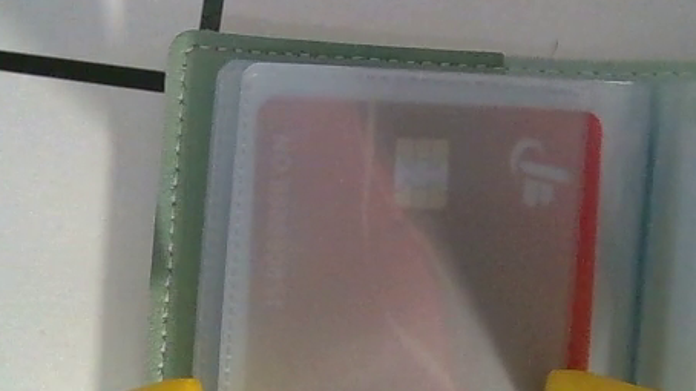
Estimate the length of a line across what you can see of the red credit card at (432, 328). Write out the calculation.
True span ≈ 5.5 cm
Opposite edges: (242, 318), (588, 337)
Span in pixels = √((588 - 242)² + (337 - 318)²) = 347 px
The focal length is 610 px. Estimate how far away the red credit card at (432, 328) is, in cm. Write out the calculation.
Depth = focal length × true span / span in pixels = 610 × 5.5 / 347 = 9.7 cm
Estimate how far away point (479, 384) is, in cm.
9.6
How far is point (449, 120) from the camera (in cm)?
9.6
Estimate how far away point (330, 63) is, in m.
0.107
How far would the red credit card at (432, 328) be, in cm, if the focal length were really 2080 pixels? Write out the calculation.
Depth = focal length × true span / span in pixels = 2080 × 5.5 / 347 = 33.0 cm
